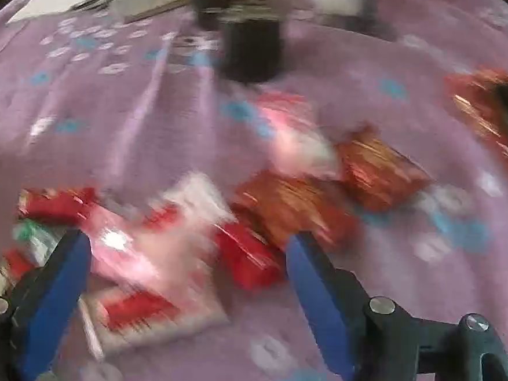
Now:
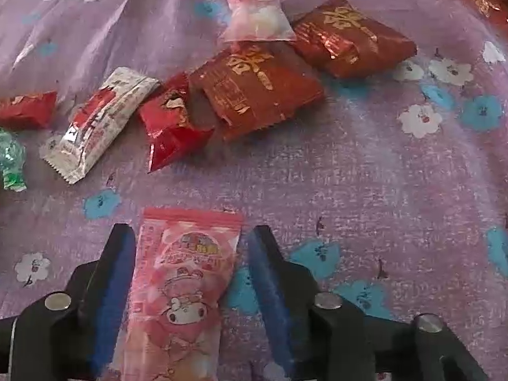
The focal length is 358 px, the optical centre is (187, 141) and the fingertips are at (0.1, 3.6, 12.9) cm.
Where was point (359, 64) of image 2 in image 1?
[389, 201]
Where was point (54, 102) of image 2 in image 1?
[93, 200]
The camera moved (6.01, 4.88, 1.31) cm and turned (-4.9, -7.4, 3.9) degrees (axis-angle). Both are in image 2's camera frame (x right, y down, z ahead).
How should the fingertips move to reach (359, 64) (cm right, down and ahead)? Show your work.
Match in image 1: (389, 201)
Lens distortion: too large to triangulate
Depth: about 15.7 cm
Right of the camera: about 8.3 cm
Down from the camera: about -3.7 cm
Offset = (right, down, depth) - fingertips = (8.3, -3.7, 15.7) - (0.1, 3.6, 12.9) = (8.2, -7.3, 2.8) cm
Between the fingers? no
